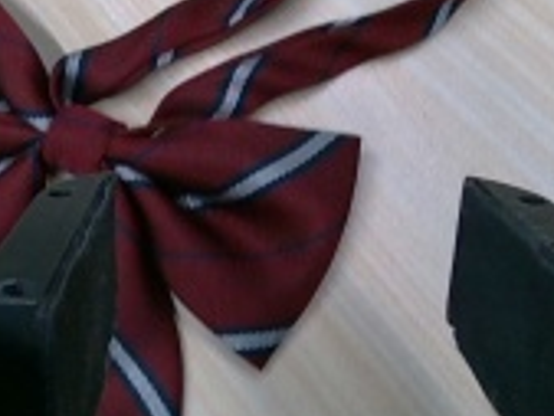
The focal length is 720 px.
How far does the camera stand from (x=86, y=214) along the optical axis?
8.8cm

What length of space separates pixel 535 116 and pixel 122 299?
0.110 metres

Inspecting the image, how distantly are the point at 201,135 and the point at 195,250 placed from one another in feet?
0.087

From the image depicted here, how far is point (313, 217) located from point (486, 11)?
0.243ft

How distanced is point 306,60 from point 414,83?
0.093 ft

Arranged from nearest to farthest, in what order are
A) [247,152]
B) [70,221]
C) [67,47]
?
[70,221], [247,152], [67,47]

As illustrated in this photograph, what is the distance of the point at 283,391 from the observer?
0.542 feet

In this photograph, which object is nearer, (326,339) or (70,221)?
(70,221)

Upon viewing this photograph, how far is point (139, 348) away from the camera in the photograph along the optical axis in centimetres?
16.3

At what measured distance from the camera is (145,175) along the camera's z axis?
6.48 inches

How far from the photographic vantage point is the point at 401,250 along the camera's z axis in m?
0.173

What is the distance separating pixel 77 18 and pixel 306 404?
11.6 cm

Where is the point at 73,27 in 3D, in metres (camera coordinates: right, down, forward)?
(-0.055, -0.049, 0.186)

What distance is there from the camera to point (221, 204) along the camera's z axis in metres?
0.167

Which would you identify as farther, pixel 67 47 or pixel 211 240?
pixel 67 47

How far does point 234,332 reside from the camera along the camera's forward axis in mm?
162

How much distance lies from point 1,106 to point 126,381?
0.244ft

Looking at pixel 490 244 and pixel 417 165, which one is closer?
pixel 490 244

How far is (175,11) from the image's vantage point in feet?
0.595

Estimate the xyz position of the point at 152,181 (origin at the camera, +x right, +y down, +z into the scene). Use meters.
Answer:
(-0.029, -0.006, 0.165)

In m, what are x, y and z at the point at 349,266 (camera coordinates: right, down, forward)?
(0.017, 0.014, 0.172)

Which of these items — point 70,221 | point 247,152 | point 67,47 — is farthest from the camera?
point 67,47

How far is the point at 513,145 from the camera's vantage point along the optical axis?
179mm
